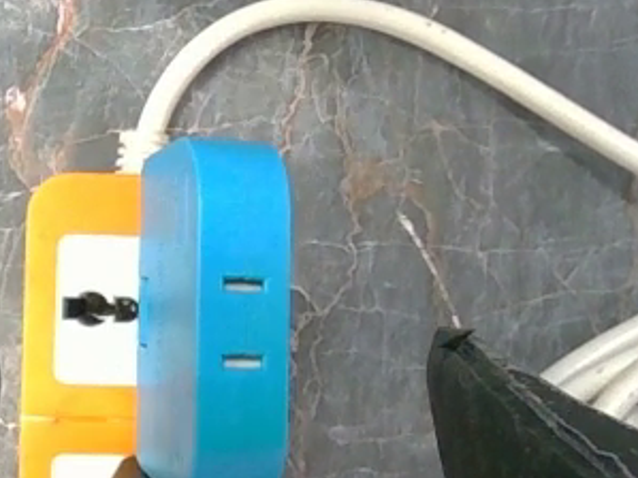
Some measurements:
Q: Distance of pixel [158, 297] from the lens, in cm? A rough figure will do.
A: 17
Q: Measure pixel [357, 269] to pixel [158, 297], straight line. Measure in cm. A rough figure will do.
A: 8
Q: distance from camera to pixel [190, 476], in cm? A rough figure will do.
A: 15
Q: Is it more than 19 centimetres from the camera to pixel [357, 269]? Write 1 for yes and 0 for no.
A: 1
